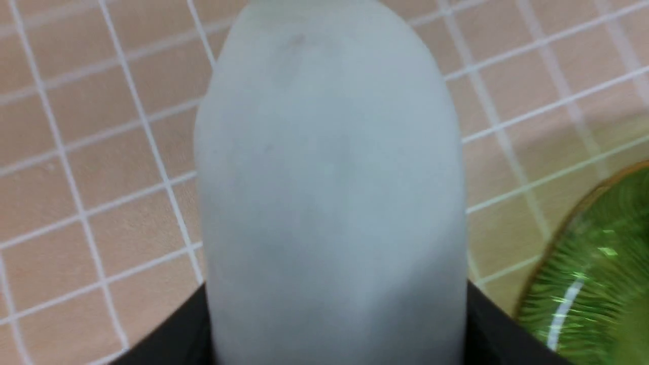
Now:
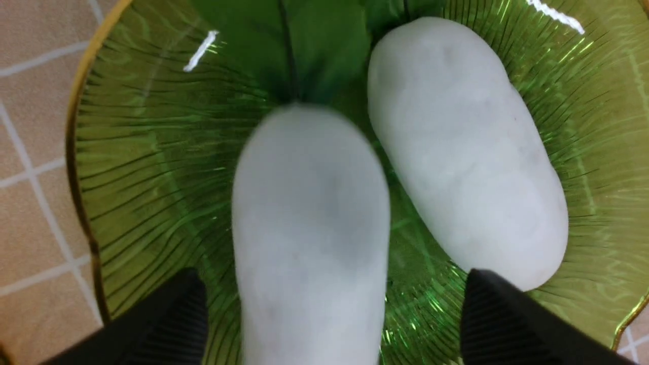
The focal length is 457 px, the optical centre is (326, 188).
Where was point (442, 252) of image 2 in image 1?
out of view
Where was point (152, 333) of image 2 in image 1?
on the gripper
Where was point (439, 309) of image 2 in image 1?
out of view
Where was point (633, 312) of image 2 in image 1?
out of view
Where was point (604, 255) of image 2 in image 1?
out of view
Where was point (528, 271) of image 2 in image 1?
out of view
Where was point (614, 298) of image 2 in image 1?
out of view
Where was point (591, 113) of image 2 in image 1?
out of view
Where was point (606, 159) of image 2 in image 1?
out of view
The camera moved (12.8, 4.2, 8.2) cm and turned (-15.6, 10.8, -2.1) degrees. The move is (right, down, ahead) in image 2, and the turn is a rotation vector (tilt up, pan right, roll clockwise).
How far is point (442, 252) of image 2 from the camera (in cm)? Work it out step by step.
Match in image 1: out of view, so can't triangulate
Estimated depth ≈ 21.8 cm
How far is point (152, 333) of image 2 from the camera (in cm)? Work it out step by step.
Match in image 1: it moves with the camera, so can't triangulate
Estimated depth ≈ 8.5 cm
